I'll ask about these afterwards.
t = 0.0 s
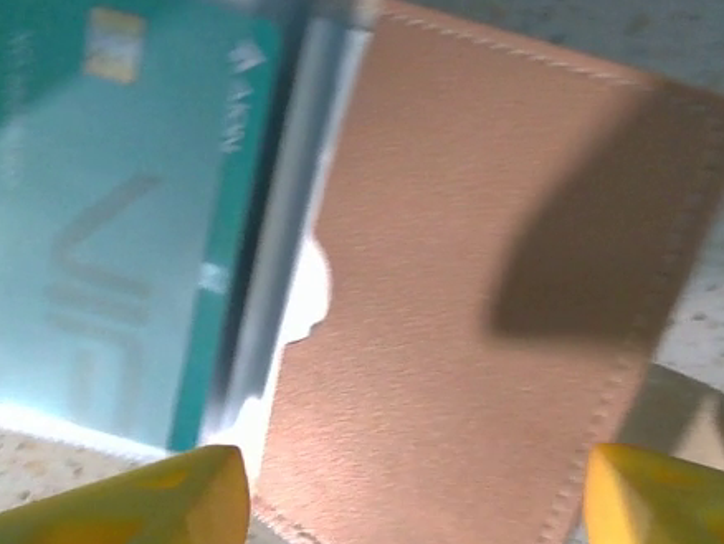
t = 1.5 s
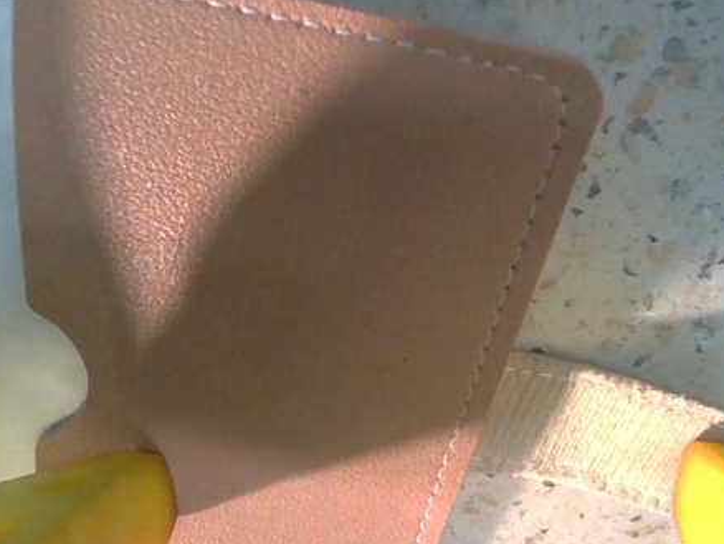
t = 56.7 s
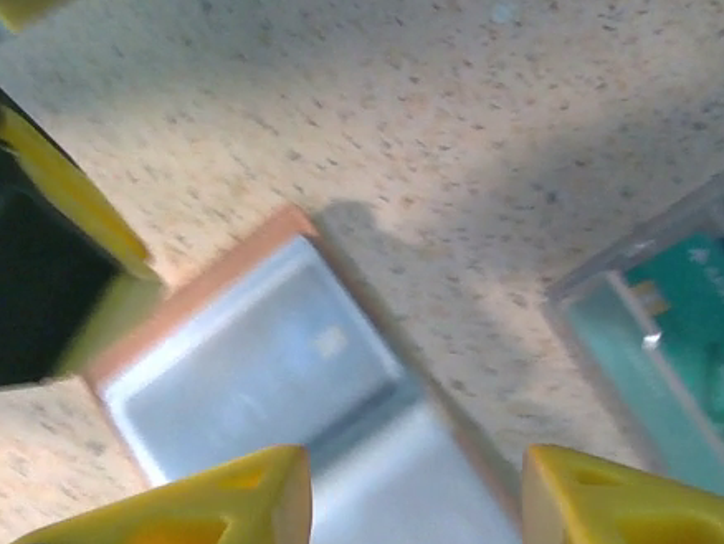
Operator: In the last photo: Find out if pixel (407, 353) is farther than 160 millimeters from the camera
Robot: yes
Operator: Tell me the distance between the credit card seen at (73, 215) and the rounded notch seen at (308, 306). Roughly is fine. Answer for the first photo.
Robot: It comes to 45 millimeters.
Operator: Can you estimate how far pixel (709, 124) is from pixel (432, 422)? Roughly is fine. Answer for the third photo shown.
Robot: Roughly 143 millimeters.
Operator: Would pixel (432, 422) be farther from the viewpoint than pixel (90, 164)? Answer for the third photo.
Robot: no
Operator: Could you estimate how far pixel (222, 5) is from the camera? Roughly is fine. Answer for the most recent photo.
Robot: Estimated at 256 millimeters.
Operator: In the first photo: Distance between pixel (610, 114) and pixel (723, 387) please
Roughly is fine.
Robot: That's roughly 86 millimeters.
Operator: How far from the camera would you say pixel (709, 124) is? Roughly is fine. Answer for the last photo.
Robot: The depth is 219 millimeters.
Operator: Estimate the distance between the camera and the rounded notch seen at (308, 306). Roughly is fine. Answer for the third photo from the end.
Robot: The depth is 125 millimeters.
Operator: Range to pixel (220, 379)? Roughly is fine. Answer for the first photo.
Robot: Somewhere near 132 millimeters.
